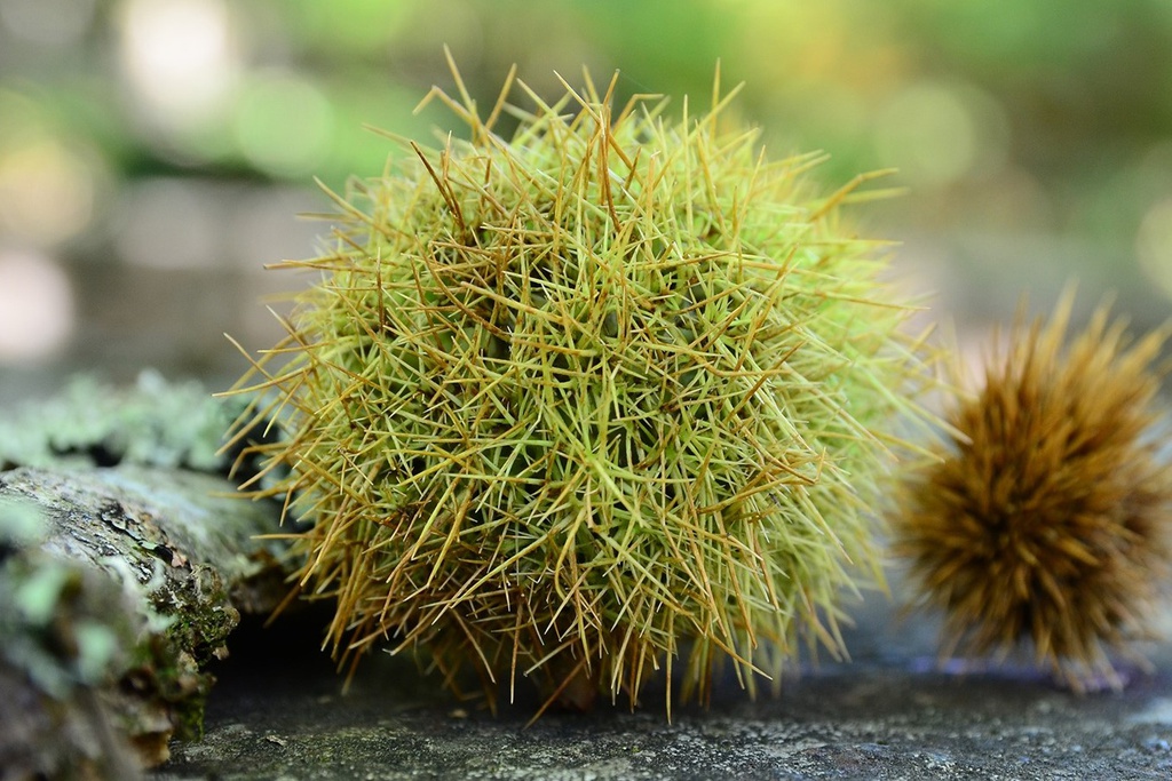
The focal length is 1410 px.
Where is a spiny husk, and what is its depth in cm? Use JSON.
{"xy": [586, 401], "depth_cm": 12.9}
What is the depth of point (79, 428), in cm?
17.5
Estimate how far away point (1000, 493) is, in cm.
15.7
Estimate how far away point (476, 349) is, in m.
0.131
